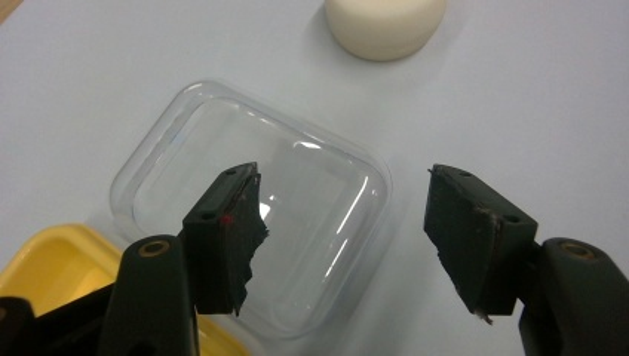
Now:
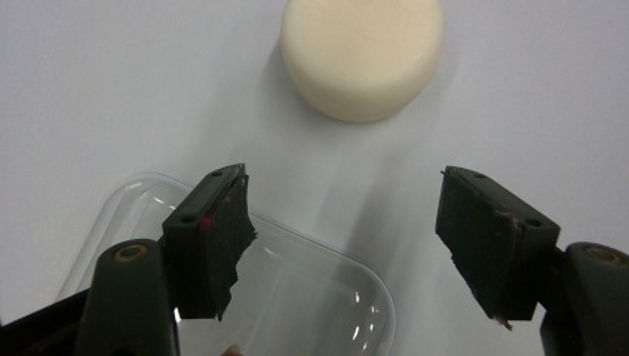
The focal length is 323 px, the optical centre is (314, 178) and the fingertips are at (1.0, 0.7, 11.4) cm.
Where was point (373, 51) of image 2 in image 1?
out of view
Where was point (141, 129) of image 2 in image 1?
[206, 60]
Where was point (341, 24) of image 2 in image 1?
out of view
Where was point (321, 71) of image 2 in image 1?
[352, 0]
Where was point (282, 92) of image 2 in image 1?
[322, 38]
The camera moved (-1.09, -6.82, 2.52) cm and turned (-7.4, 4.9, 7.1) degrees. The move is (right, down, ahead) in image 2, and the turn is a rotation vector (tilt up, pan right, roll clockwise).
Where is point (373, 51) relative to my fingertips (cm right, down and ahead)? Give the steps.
Match in image 1: out of view, so can't triangulate
Depth by eye ≈ 12.0 cm
Right of the camera = (x − centre x) × depth / focal length = (373 − 314) × 12.0 / 323 = 2.2 cm
Down from the camera = (y − centre y) × depth / focal length = (51 − 178) × 12.0 / 323 = -4.7 cm
Offset = (right, down, depth) − fingertips = (2.2, -4.7, 12.0) − (1.0, 0.7, 11.4) = (1.2, -5.4, 0.6) cm
Is that point where the fingertips would close? no
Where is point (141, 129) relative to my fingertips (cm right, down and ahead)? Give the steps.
Match in image 1: (206, 60)
Lens distortion: small
With the camera's turn undone = (206, 60) rotated by (7.4, -4.9, -7.1) degrees = (149, 23)
Parallax in y = 23 − 129 = -106 px
Pixels from centre = 23 − 178 = -155 px
Depth = (focal length × move down − pixels from centre × move ahead) / parallax = (323 × (-6.82) − (-155) × 2.52) / (-106) = (-2202.86 − (-390.6)) / (-106) = -1812.26 / (-106) = 17.1 cm
Right of the camera = (x − centre x) × depth / focal length = (141 − 314) × 17.1 / 323 = -9.2 cm
Down from the camera = (y − centre y) × depth / focal length = (129 − 178) × 17.1 / 323 = -2.6 cm
Offset = (right, down, depth) − fingertips = (-9.2, -2.6, 17.1) − (1.0, 0.7, 11.4) = (-10.2, -3.3, 5.7) cm
Is that point where the fingertips would close? no
